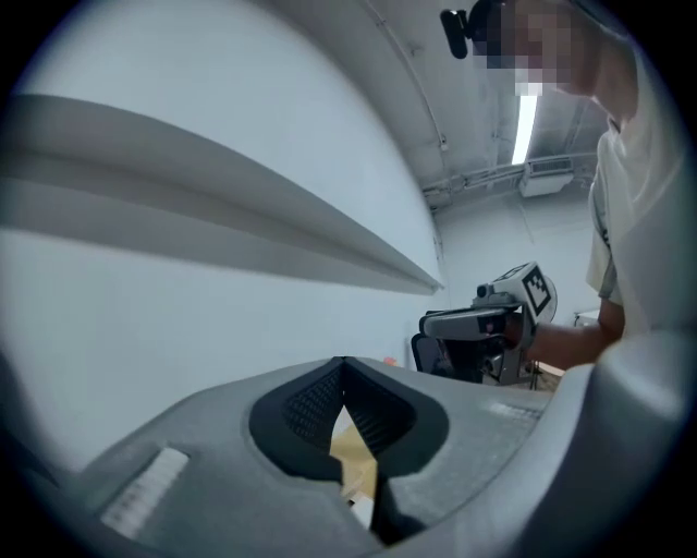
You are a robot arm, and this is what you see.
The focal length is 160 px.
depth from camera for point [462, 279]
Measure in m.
2.606 metres
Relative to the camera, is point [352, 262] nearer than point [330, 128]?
No
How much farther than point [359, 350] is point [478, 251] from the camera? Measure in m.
1.787 metres
